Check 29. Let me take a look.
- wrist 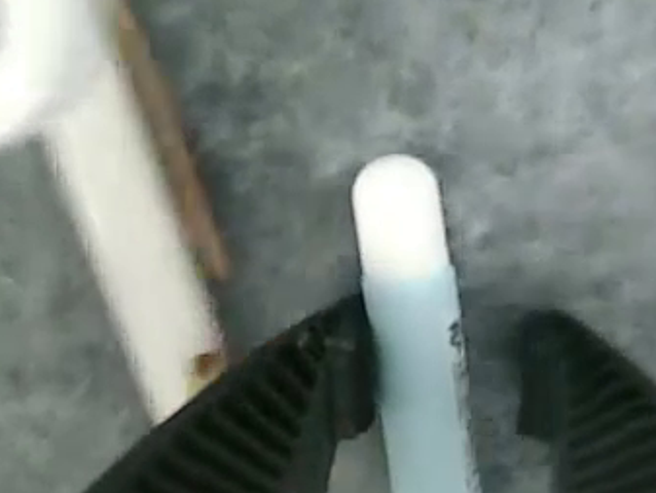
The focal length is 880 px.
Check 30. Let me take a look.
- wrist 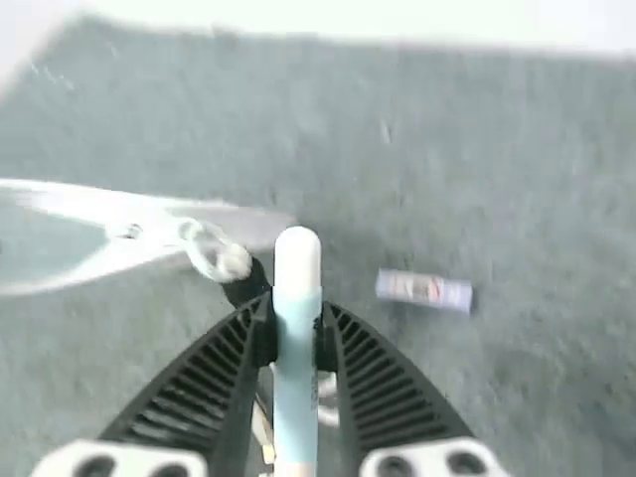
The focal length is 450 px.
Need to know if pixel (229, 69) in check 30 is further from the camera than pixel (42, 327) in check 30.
Yes
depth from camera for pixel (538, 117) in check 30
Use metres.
Roughly 0.406 m
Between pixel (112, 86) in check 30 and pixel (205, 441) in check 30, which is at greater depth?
Pixel (112, 86) in check 30
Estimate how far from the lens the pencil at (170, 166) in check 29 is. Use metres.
Roughly 0.116 m
